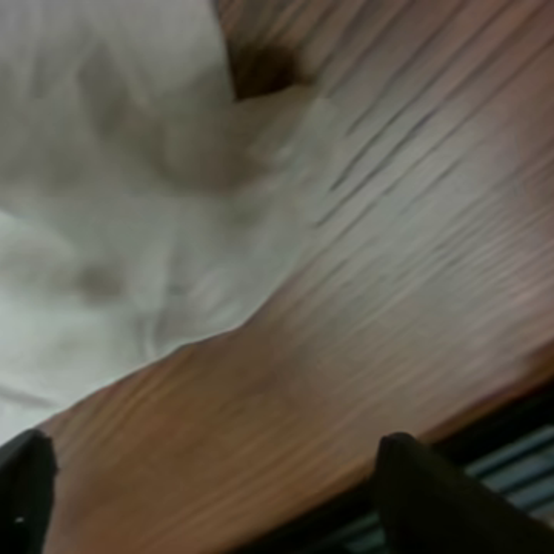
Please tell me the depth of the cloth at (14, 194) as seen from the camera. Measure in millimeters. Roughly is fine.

168

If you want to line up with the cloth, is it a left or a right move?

left

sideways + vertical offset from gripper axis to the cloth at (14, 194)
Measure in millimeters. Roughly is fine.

left by 68 / up by 26

